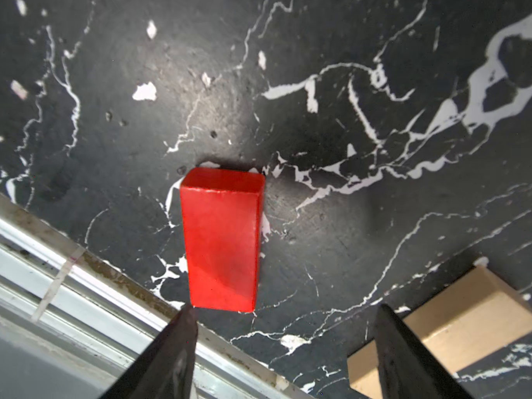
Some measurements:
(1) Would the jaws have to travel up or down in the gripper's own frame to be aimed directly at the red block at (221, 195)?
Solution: up
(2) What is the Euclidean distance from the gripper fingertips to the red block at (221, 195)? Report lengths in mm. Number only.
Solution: 49
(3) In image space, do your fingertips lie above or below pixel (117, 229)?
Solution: below
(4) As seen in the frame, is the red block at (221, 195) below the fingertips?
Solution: no
